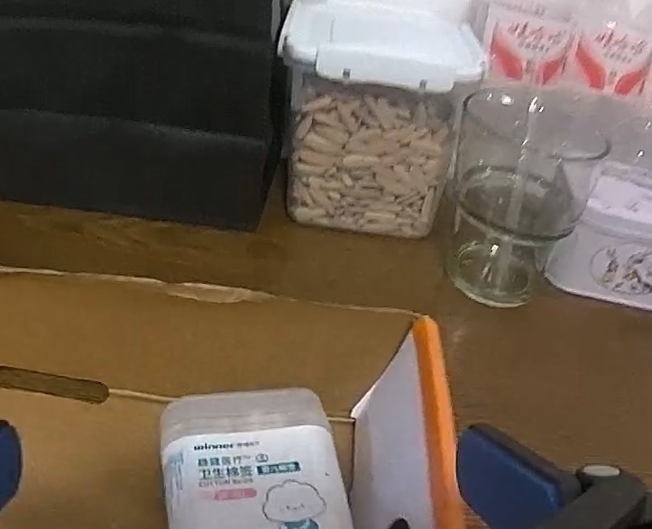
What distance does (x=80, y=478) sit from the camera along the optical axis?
262 millimetres

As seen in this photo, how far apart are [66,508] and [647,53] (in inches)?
17.08

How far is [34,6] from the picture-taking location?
1.163 feet

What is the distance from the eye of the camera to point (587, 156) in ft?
1.110

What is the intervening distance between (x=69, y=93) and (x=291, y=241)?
168mm

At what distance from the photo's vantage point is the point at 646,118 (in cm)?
42.0

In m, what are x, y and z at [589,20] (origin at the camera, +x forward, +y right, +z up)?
(0.397, 0.176, 0.158)

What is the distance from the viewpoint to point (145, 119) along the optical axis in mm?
391

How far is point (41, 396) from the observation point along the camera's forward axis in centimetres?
29.1

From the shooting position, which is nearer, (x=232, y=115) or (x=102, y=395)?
(x=102, y=395)

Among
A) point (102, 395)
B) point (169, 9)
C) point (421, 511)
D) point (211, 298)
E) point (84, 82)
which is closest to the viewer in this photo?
point (421, 511)

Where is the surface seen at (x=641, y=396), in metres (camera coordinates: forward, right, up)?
(0.344, 0.179, -0.073)

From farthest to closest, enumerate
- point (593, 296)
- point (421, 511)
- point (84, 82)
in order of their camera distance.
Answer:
point (593, 296), point (84, 82), point (421, 511)

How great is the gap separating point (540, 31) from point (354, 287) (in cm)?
20.0

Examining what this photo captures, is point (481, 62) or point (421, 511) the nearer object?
point (421, 511)

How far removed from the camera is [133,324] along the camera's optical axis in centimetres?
27.7

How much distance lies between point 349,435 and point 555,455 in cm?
10.3

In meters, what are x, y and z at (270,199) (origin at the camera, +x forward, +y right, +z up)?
(0.451, -0.037, 0.044)

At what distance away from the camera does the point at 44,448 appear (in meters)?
0.270

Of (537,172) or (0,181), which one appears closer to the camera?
(537,172)

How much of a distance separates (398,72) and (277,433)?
213 millimetres

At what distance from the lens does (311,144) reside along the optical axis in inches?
15.67

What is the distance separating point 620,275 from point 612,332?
0.039 meters
